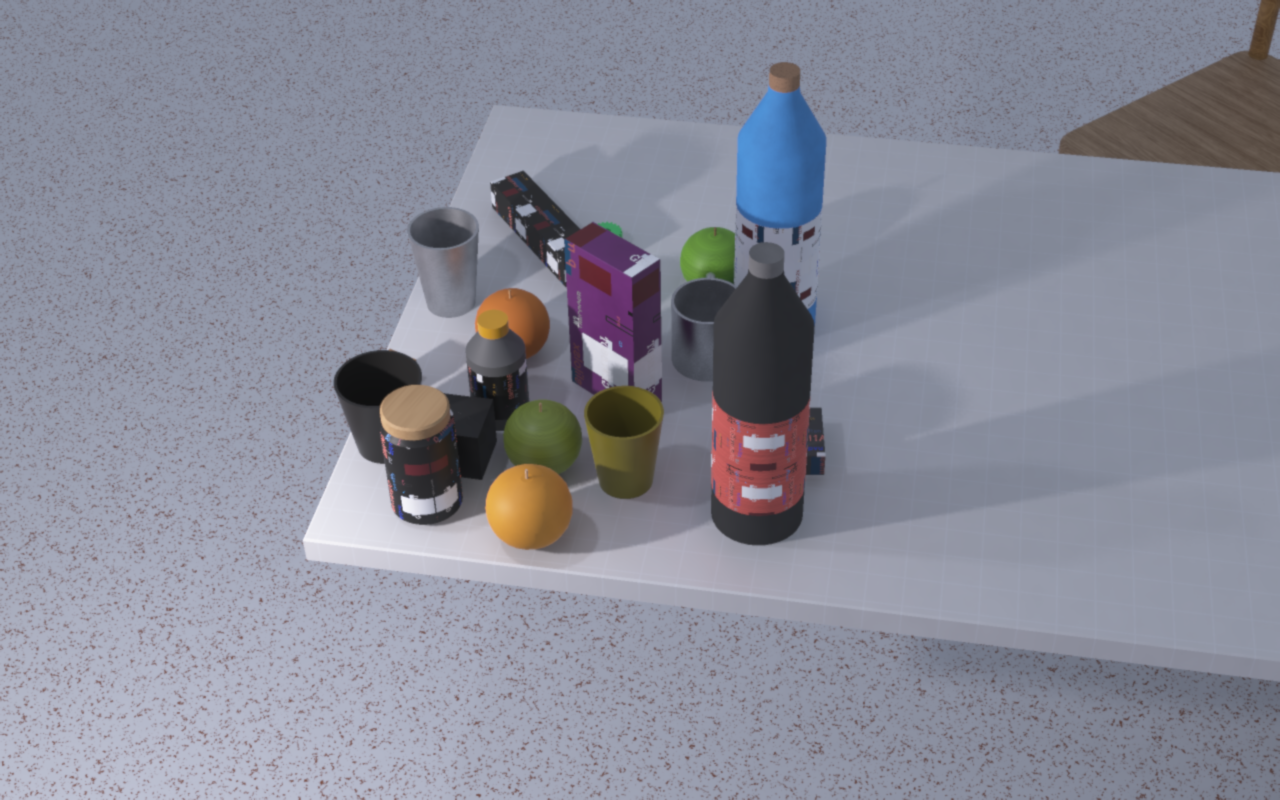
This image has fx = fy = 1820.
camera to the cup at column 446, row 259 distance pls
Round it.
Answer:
1.9 metres or so.
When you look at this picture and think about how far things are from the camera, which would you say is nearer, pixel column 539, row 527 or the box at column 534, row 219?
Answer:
Going with pixel column 539, row 527.
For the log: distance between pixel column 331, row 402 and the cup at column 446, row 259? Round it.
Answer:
Roughly 1.0 metres in a straight line.
